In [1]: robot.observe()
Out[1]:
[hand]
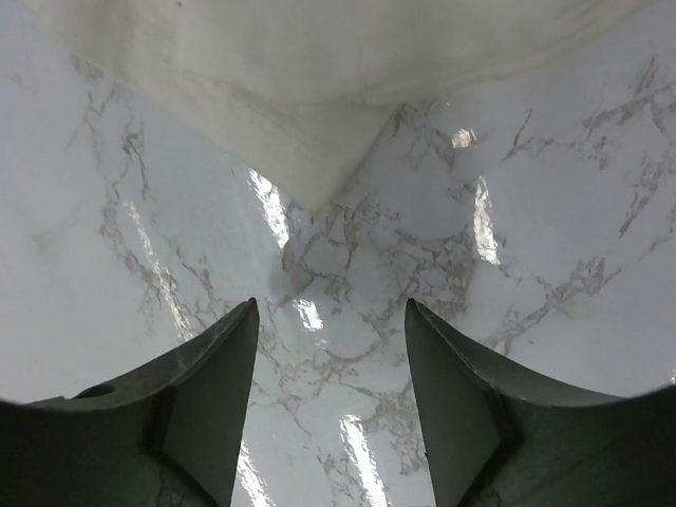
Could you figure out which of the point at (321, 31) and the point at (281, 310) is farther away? point at (281, 310)
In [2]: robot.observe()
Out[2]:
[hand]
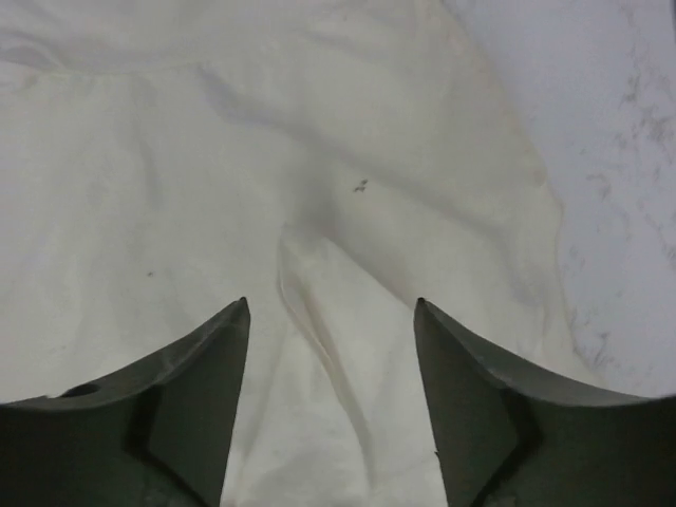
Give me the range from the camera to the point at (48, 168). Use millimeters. 235
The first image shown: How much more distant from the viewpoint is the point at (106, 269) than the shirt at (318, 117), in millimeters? 34
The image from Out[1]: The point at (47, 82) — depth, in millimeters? 150
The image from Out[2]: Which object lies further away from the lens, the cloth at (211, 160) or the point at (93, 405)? cloth at (211, 160)
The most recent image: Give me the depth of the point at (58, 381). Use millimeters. 246
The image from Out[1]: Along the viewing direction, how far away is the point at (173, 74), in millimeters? 141
